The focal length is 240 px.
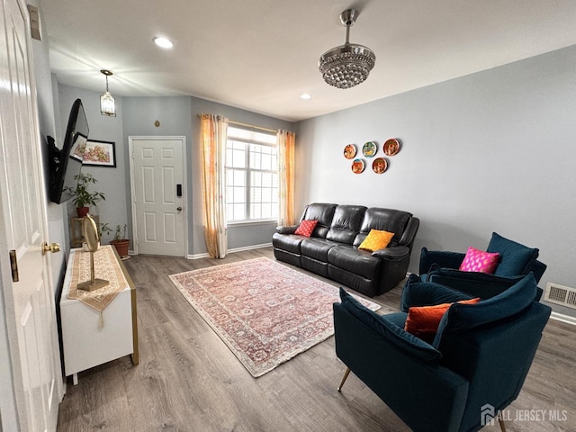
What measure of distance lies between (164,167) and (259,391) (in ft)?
12.0

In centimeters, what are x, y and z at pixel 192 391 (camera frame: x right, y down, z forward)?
(-61, 111, 152)

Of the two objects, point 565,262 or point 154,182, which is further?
point 154,182

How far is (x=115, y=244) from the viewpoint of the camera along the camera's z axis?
3840mm

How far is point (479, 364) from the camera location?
36.0 inches

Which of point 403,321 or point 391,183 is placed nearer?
point 403,321

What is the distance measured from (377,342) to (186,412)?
1.16 metres

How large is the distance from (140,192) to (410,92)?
14.8 ft

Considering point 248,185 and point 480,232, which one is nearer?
point 480,232

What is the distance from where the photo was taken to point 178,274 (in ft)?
11.1

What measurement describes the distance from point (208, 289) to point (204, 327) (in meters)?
0.77

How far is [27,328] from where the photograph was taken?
835 mm

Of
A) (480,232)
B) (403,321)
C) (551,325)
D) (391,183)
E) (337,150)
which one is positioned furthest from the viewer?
(337,150)

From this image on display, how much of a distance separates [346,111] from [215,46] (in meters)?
2.57

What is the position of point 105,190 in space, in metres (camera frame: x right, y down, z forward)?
(-2.97, -0.42, 3.91)

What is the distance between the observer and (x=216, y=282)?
3.15 metres

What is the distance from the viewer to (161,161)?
13.1 ft

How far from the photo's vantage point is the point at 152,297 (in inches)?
107

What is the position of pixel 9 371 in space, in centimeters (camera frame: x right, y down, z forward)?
(-73, 41, 63)

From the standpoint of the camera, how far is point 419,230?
3475mm

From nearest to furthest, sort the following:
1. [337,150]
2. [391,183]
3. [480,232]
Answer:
[480,232] → [391,183] → [337,150]

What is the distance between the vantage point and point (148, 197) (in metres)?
4.07

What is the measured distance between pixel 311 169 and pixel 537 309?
4172mm
